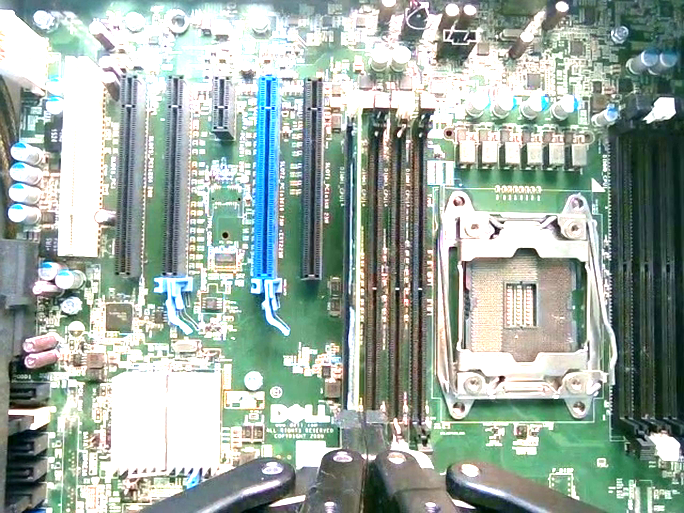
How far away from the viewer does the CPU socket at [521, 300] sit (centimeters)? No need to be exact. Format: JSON {"estimate_cm": 19}
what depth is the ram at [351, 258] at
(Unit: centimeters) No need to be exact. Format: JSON {"estimate_cm": 19}
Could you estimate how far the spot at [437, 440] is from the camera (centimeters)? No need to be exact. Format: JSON {"estimate_cm": 19}
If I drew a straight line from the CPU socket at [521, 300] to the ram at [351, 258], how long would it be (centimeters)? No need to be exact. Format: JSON {"estimate_cm": 8}
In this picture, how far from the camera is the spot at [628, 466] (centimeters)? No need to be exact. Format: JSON {"estimate_cm": 20}
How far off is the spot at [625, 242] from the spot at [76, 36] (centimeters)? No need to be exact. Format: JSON {"estimate_cm": 28}
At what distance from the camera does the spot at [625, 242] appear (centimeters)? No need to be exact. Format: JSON {"estimate_cm": 20}
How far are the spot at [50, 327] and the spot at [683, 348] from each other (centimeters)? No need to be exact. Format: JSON {"estimate_cm": 29}
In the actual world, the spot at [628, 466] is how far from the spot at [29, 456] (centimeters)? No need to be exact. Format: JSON {"estimate_cm": 27}
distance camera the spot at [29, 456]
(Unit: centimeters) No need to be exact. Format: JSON {"estimate_cm": 18}
